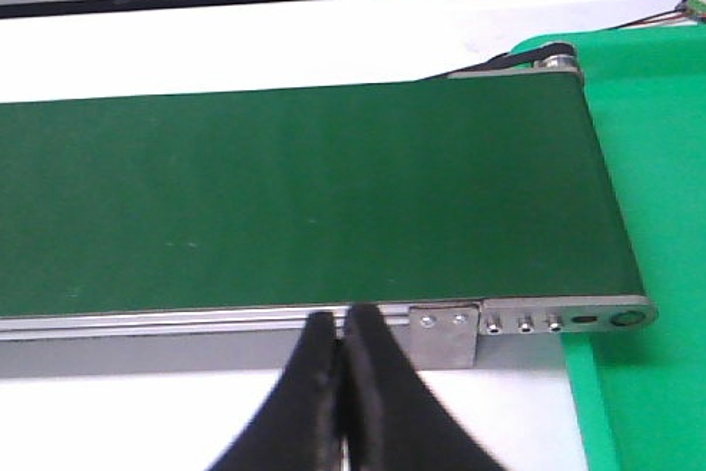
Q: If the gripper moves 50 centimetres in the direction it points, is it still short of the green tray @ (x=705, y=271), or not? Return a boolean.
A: false
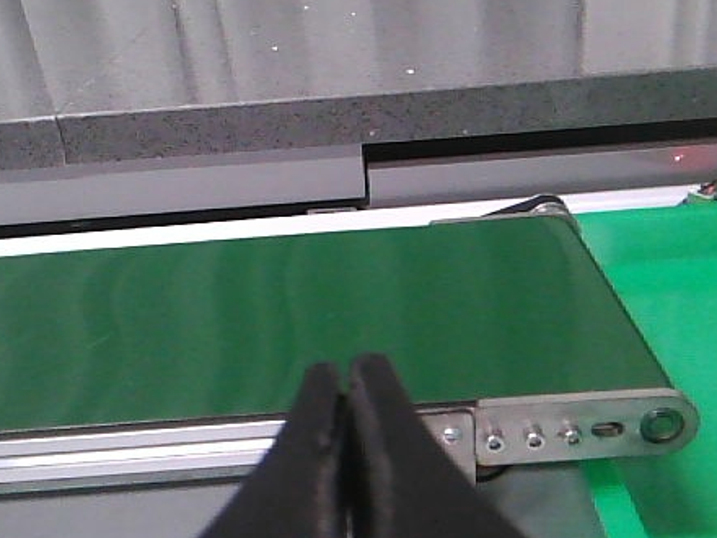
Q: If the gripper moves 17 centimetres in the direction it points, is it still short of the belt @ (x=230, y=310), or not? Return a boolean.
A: true
